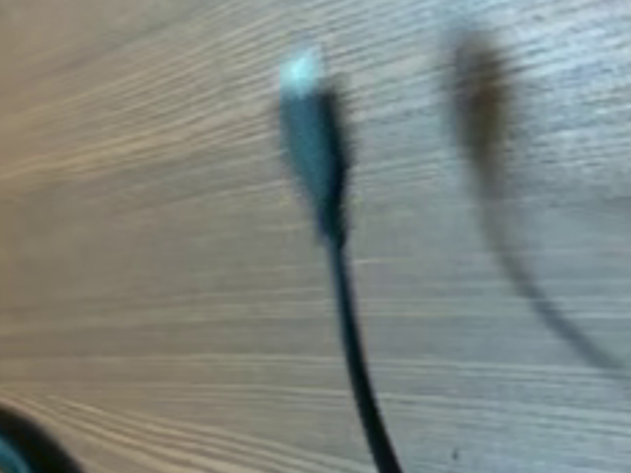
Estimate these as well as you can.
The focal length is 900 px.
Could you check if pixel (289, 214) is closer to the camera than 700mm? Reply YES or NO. YES
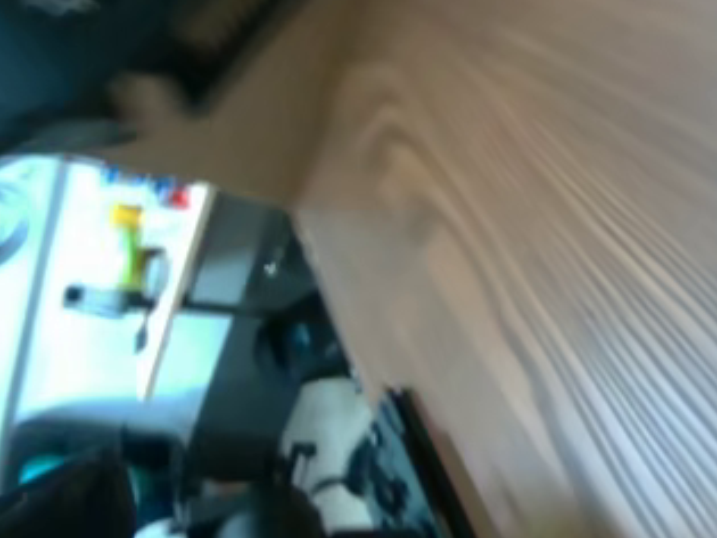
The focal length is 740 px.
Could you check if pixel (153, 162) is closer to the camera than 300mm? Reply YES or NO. NO
